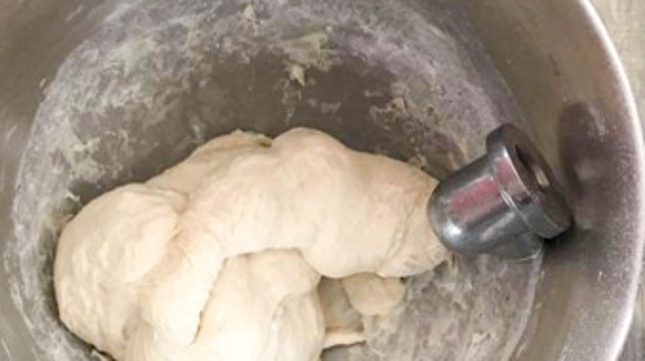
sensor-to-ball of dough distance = 0.65 m.
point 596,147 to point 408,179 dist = 0.09 m.
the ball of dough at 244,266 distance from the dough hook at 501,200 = 0.10 m.
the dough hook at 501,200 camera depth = 0.60 m.
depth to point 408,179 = 0.66 m.
